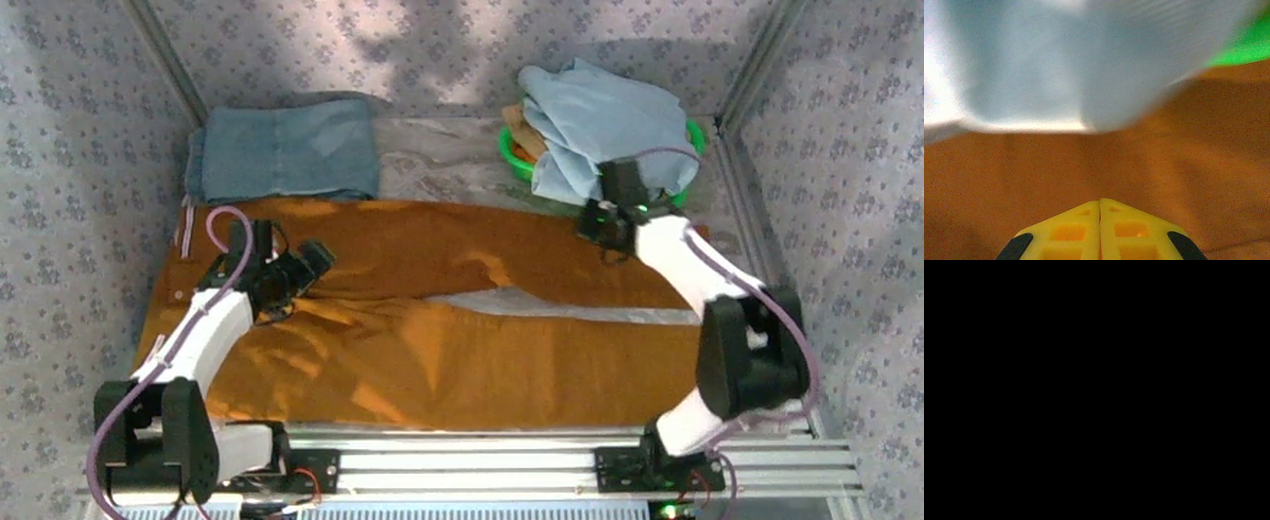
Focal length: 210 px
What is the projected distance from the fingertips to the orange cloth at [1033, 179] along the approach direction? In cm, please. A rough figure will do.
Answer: Approximately 10 cm.
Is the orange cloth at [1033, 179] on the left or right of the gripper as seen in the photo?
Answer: Easy: left.
